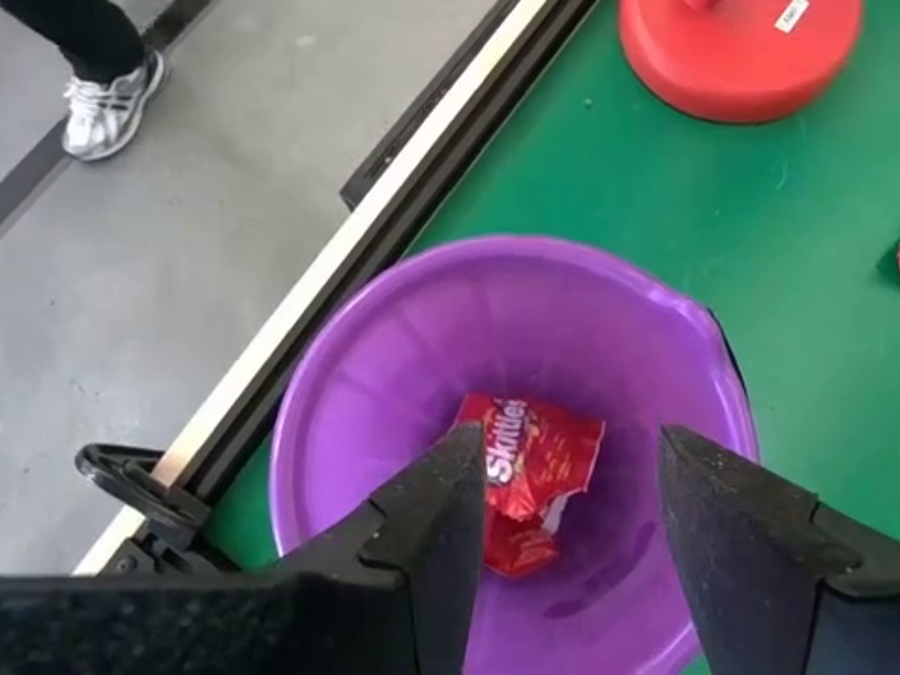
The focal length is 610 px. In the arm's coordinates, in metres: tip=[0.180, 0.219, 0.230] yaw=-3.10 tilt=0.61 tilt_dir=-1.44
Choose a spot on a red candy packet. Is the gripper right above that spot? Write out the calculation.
Red candy packet: at (540, 441)
Spot straight below the gripper: (568, 482)
Error right in the image ≈ -0.013 m
Error up in the image ≈ 0.021 m
Image right, in the arm's axes = (cos(yaw), sin(yaw)) = (cos(-3.10), sin(-3.10)) = (-0.999, -0.042)
Image up, in the arm's axes = (-sin(yaw), cos(yaw)) = (0.042, -0.999)
Move = error right · image right + error up · image up = -0.013 · (-0.999, -0.042) + 0.021 · (0.042, -0.999) = (0.014, -0.020) m
Goal = tip + move = (0.180, 0.219) + (0.014, -0.020) = (0.194, 0.199) m
Distance to move = √(0.014² + (-0.020)²) = 0.024 m
Lined up (within 0.02 m)? 0.024 ≥ 0.02, so no
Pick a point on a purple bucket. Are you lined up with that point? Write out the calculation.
Purple bucket: at (507, 315)
Spot straight below the gripper: (568, 482)
Error right in the image ≈ -0.025 m
Error up in the image ≈ 0.070 m
Image right, in the arm's axes = (cos(yaw), sin(yaw)) = (cos(-3.10), sin(-3.10)) = (-0.999, -0.042)
Image up, in the arm's axes = (-sin(yaw), cos(yaw)) = (0.042, -0.999)
Move = error right · image right + error up · image up = -0.025 · (-0.999, -0.042) + 0.070 · (0.042, -0.999) = (0.028, -0.069) m
Goal = tip + move = (0.180, 0.219) + (0.028, -0.069) = (0.208, 0.150) m
Distance to move = √(0.028² + (-0.069)²) = 0.074 m
Lined up (within 0.02 m)? 0.074 ≥ 0.02, so no
